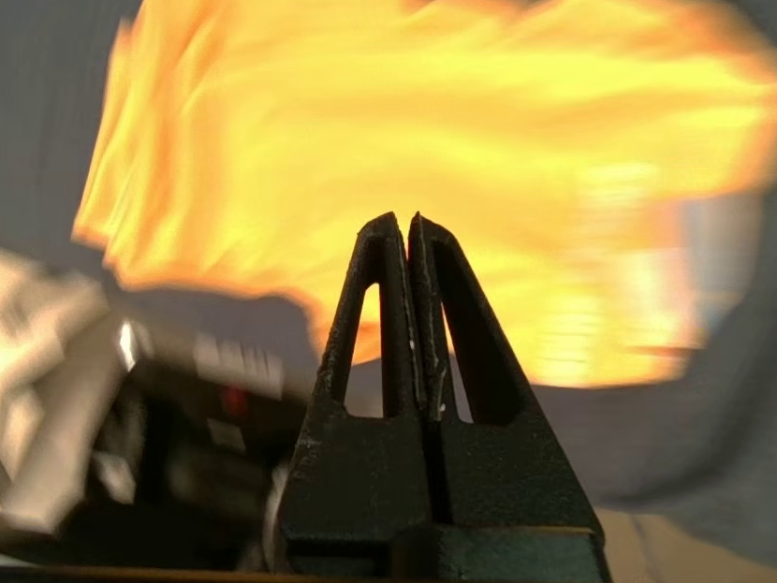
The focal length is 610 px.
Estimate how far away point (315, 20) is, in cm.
26.4
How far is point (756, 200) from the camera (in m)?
0.28
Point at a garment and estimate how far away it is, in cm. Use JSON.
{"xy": [423, 131], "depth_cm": 26.9}
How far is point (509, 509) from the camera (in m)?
0.07
